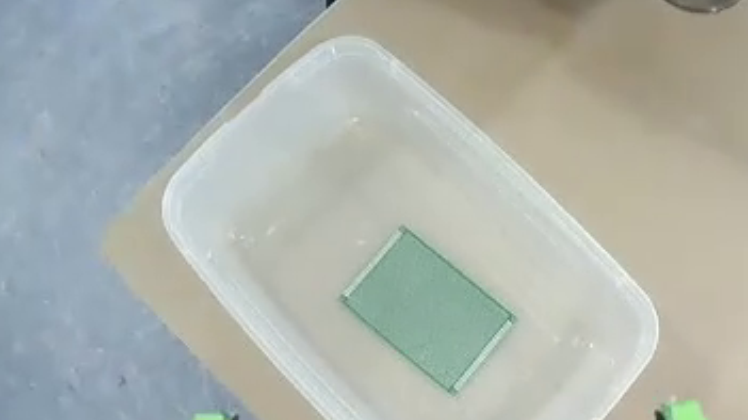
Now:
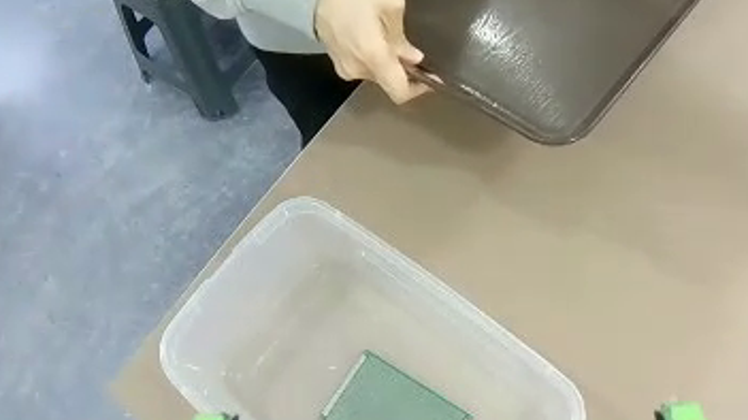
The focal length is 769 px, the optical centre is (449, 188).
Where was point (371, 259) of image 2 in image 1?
[427, 119]
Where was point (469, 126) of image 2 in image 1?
out of view
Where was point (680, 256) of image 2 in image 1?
out of view
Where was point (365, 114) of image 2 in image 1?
out of view
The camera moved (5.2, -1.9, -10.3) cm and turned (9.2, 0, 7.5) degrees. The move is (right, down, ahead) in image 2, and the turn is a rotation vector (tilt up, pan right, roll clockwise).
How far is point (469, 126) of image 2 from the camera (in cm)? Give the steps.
Same point in image 1: out of view, so can't triangulate
Depth: about 81.3 cm
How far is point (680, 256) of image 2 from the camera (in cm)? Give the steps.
Same point in image 1: out of view, so can't triangulate
Depth: about 74.2 cm
